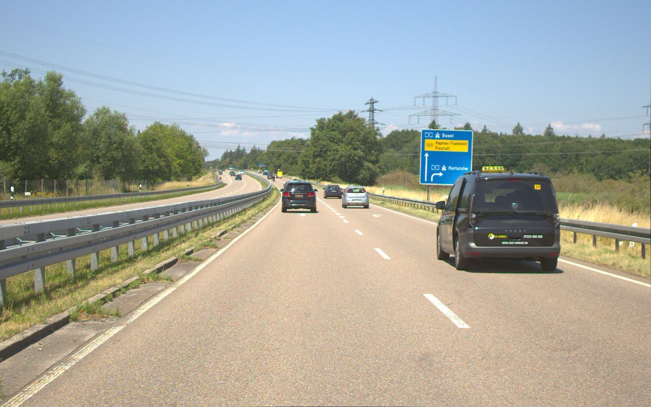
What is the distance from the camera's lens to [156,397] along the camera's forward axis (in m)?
8.18

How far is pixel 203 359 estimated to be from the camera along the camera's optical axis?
9.99m

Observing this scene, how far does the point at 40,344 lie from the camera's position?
1078cm

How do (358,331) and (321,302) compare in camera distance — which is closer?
(358,331)

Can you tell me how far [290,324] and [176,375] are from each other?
3.50 metres

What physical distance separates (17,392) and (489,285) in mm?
10173

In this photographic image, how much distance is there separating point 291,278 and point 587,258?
8.10 m

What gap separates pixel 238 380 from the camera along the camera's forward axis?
8.96m

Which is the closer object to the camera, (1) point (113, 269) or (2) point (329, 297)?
(2) point (329, 297)

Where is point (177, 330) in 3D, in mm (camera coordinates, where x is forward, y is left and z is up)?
(11792, 1484, -1322)

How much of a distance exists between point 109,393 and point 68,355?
205 centimetres

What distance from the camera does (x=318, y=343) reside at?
10984 mm

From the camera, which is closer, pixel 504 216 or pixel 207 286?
pixel 207 286

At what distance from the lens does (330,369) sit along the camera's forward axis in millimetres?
9499

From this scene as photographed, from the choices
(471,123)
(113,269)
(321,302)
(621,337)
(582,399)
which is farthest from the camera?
(471,123)

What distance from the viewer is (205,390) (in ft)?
28.0

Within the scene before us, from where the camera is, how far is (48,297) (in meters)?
13.8

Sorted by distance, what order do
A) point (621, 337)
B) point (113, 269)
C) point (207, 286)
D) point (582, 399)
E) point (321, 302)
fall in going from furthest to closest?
point (113, 269), point (207, 286), point (321, 302), point (621, 337), point (582, 399)

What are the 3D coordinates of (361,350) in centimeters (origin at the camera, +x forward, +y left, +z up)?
(1046, -35, -135)

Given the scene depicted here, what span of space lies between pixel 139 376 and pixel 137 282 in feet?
25.3

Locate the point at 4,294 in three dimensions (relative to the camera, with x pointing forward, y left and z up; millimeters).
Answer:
(14173, 3892, -1150)

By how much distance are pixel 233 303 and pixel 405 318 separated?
251 cm

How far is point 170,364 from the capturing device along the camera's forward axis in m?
9.78
